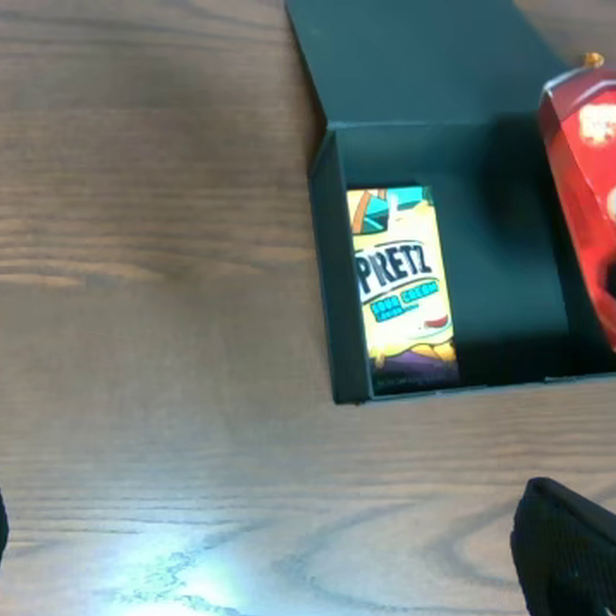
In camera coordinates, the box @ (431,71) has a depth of 41 cm.
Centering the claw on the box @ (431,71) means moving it 13 cm to the right and 5 cm up.
